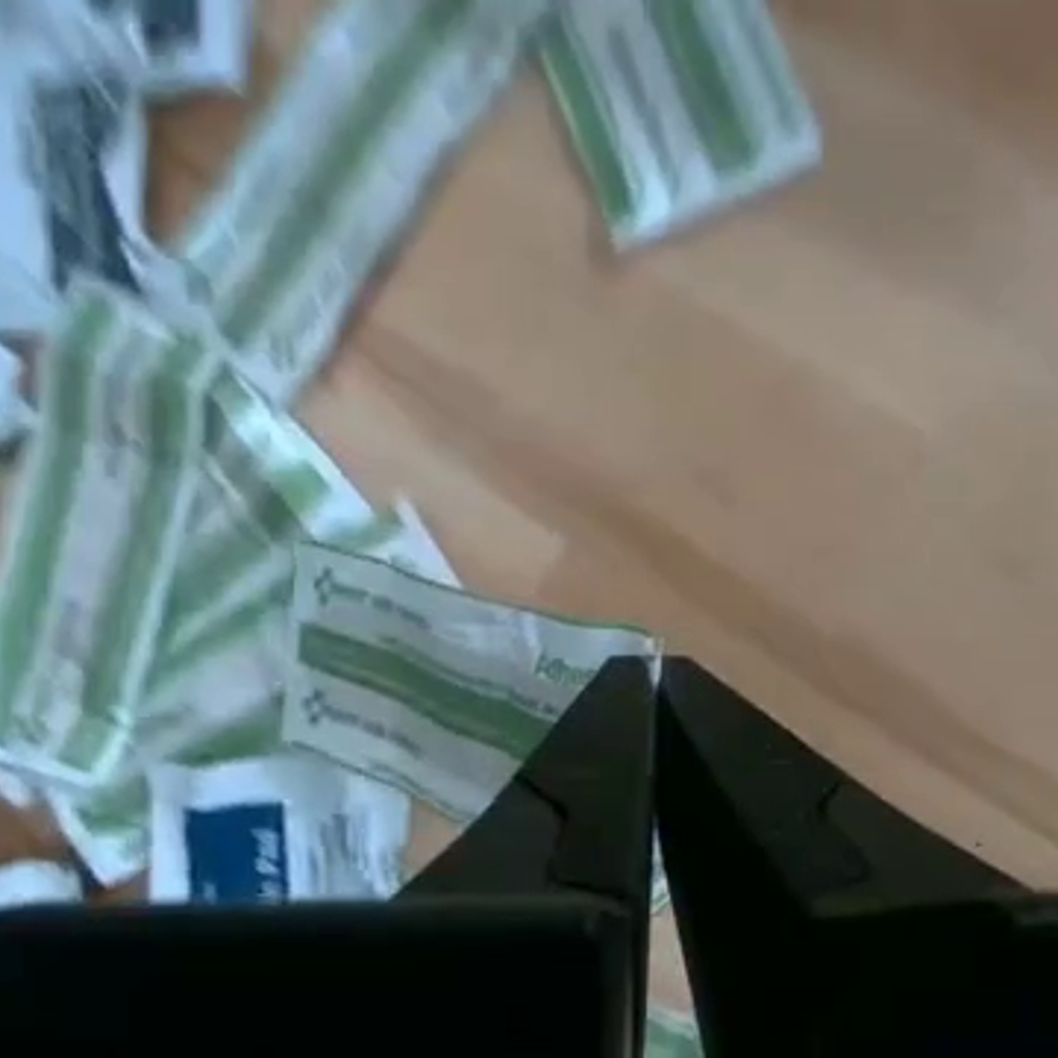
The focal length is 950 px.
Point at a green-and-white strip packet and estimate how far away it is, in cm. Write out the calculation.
Pixel: (54, 680)
Endpoints: (29, 772), (148, 314)
Apparent size = √((148 - 29)² + (772 - 314)²) = 473 px
True size ≈ 8.4 cm
Distance from the camera = focal length × true size / apparent size = 950 × 8.4 / 473 = 16.9 cm
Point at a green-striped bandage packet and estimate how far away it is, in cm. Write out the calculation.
Pixel: (692, 127)
Endpoints: (574, 137), (783, 50)
Apparent size = √((783 - 574)² + (137 - 50)²) = 226 px
True size ≈ 3.5 cm
Distance from the camera = focal length × true size / apparent size = 950 × 3.5 / 226 = 14.7 cm
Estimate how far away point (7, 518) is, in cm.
17.0
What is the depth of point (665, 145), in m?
0.148
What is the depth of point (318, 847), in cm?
16.1
